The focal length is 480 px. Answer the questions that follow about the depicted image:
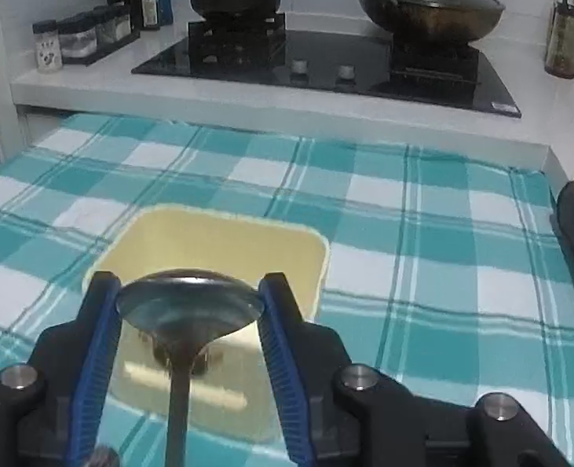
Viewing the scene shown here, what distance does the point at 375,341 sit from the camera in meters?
0.451

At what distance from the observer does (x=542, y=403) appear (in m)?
0.384

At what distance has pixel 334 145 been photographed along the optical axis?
0.761 metres

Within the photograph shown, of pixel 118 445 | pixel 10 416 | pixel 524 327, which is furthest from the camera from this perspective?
pixel 524 327

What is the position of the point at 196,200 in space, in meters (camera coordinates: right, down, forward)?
(-0.119, -0.044, 0.627)

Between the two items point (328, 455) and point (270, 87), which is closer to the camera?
point (328, 455)

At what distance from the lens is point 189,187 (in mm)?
650

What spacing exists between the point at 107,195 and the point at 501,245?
525 mm

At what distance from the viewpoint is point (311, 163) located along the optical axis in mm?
717

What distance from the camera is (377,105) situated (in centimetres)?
78.4

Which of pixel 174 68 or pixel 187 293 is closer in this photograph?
pixel 187 293

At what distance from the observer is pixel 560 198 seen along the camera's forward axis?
1.947ft

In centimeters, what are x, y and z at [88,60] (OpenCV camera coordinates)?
(-42.5, -37.0, 93.2)

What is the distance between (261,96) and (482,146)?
0.381 metres

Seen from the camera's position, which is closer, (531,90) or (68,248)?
(68,248)

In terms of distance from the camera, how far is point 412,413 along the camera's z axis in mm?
76

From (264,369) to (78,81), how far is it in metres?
0.771

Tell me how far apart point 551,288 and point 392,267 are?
8.02 inches

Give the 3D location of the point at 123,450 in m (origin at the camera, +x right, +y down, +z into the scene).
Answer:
(-0.119, 0.177, 0.341)

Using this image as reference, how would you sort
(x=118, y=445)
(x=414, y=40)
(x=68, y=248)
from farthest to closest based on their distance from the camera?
(x=414, y=40)
(x=68, y=248)
(x=118, y=445)

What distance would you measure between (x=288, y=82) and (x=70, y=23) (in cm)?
48.8

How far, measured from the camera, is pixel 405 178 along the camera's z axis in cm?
69.6

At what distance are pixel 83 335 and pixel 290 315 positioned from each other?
0.141ft
